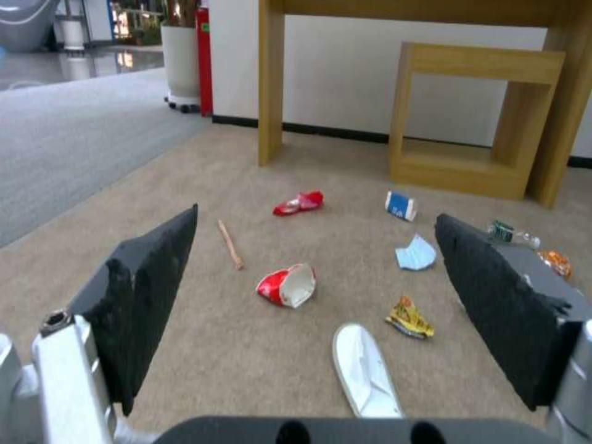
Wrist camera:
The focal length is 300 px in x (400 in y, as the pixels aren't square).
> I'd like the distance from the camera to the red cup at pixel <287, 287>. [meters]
Approx. 0.78m.
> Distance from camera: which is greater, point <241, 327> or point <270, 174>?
Point <270, 174>.
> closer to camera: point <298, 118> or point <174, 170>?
Point <174, 170>.
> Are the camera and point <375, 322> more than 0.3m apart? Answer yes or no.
Yes.
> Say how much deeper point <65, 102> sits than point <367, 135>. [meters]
Approx. 0.51m.
